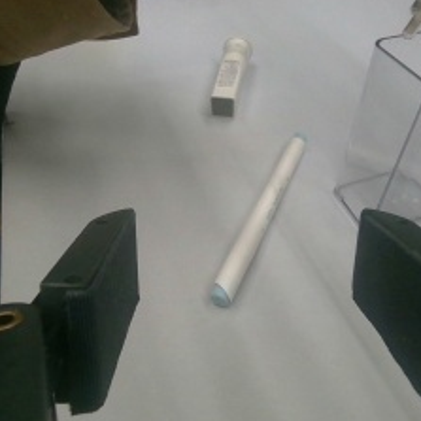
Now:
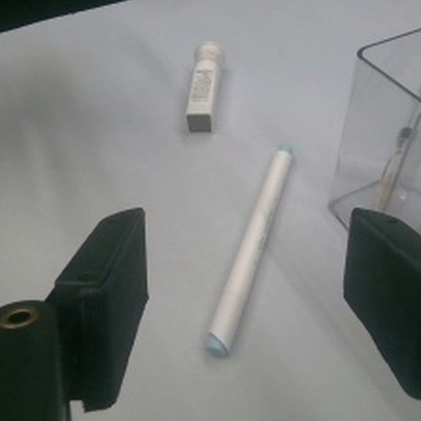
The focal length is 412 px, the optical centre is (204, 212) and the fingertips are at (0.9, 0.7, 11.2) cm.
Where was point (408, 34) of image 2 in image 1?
out of view
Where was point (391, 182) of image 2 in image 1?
[393, 168]
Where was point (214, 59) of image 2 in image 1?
[241, 52]
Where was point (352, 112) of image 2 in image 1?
[365, 98]
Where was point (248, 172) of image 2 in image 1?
[263, 154]
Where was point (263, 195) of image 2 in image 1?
[276, 175]
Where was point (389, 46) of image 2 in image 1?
[407, 40]
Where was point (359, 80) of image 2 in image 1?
[374, 68]
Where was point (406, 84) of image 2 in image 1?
[418, 71]
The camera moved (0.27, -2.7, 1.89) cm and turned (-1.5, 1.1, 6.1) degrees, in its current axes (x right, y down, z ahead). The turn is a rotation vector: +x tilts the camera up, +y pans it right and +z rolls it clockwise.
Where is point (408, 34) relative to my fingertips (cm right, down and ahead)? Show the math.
Match in image 1: out of view, so can't triangulate
Depth by eye ≈ 18.2 cm
Right of the camera = (x - centre x) * depth / focal length = (408 - 204) * 18.2 / 412 = 9.0 cm
Down from the camera = (y - centre y) * depth / focal length = (34 - 212) * 18.2 / 412 = -7.9 cm
Offset = (right, down, depth) - fingertips = (9.0, -7.9, 18.2) - (0.9, 0.7, 11.2) = (8.1, -8.6, 7.0) cm
Between the fingers? no
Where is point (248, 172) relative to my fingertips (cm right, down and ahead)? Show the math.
Match in image 1: (263, 154)
Lens distortion: small
With the camera's turn undone = (263, 154) rotated by (1.5, -1.1, -6.1) degrees = (248, 138)
Parallax in y = 138 - 172 = -34 px
Pixels from centre = 138 - 212 = -74 px
Depth = (focal length * move down - pixels from centre * move ahead) / parallax = (412 * (-2.7) - (-74) * 1.89) / (-34) = (-1112.4 - (-139.86)) / (-34) = -972.54 / (-34) = 28.6 cm
Right of the camera = (x - centre x) * depth / focal length = (248 - 204) * 28.6 / 412 = 3.1 cm
Down from the camera = (y - centre y) * depth / focal length = (172 - 212) * 28.6 / 412 = -2.8 cm
Offset = (right, down, depth) - fingertips = (3.1, -2.8, 28.6) - (0.9, 0.7, 11.2) = (2.2, -3.5, 17.4) cm
Between the fingers? no
